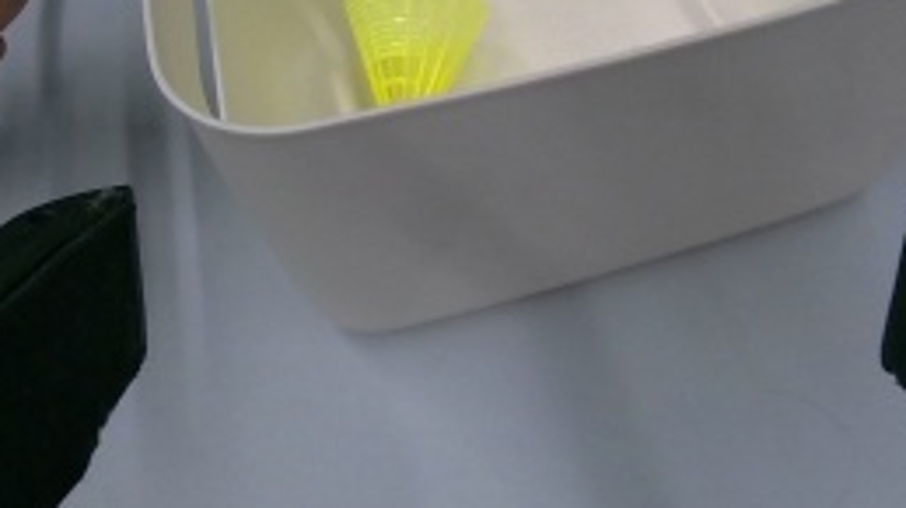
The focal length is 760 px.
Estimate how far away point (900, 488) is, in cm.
25.3
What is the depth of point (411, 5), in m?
0.325
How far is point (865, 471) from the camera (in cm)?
25.7
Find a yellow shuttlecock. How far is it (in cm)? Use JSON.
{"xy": [418, 36], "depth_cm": 32.3}
